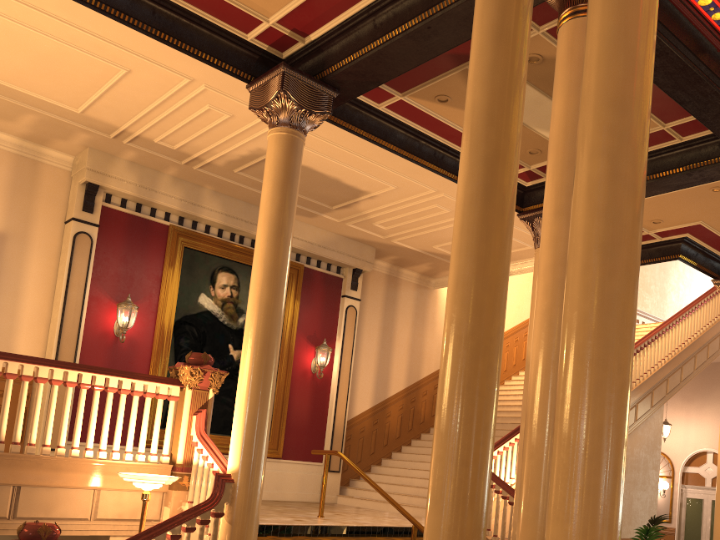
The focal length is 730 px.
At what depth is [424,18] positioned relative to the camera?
20.9 ft

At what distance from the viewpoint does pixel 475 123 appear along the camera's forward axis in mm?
4347

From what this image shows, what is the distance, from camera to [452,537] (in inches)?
145

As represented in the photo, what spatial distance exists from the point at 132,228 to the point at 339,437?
16.6 feet

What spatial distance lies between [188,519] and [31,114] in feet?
20.4

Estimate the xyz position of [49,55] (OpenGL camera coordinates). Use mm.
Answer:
(-3336, 2235, -8489)

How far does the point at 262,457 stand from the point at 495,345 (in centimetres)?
332

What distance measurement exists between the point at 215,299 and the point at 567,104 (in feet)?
26.7

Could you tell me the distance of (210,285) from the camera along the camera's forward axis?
473 inches

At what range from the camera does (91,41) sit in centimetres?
811

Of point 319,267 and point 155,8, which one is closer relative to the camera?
point 155,8

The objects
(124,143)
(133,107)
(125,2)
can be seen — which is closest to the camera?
(125,2)

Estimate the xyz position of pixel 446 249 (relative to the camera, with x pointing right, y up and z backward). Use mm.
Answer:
(1589, 368, -13488)

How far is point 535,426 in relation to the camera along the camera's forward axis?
14.5 feet

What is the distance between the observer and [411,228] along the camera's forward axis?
41.3ft

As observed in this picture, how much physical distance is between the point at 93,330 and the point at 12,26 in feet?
14.0

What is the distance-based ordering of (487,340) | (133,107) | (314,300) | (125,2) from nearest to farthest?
1. (487,340)
2. (125,2)
3. (133,107)
4. (314,300)

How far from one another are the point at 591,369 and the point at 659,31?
3909mm

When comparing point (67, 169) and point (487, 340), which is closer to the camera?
point (487, 340)

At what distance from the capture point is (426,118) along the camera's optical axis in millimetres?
8588

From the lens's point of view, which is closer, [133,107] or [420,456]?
[133,107]

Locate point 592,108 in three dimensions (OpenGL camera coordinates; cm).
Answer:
(114, 78, -370)

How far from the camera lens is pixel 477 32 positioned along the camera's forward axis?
179 inches
